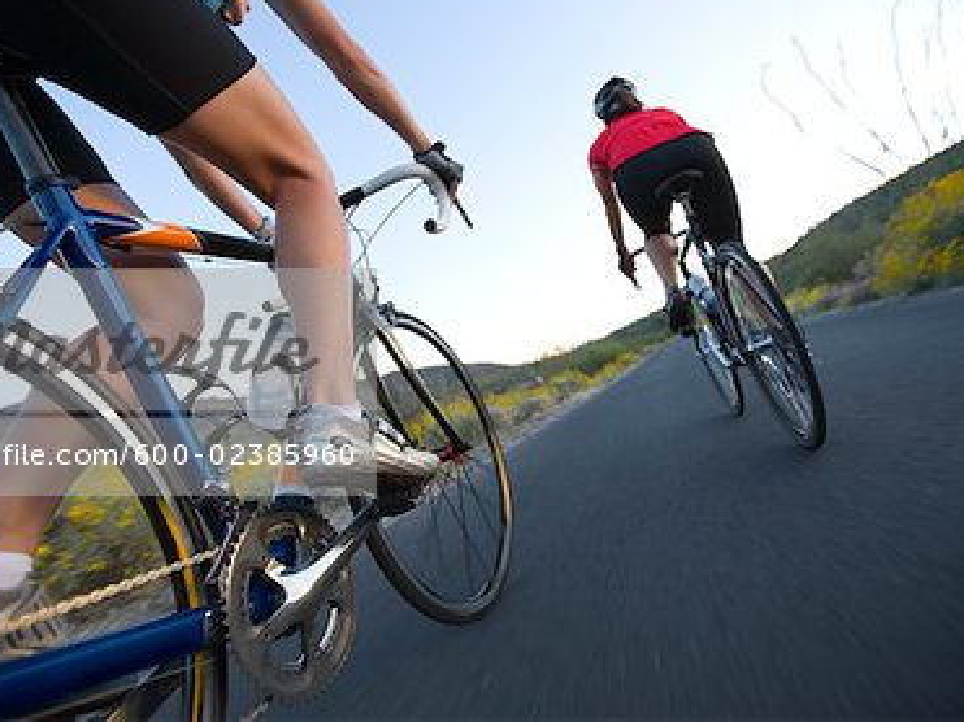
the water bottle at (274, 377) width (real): 7 cm
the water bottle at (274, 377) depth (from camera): 128 cm
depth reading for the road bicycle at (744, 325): 242 cm
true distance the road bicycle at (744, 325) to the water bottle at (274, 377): 160 cm
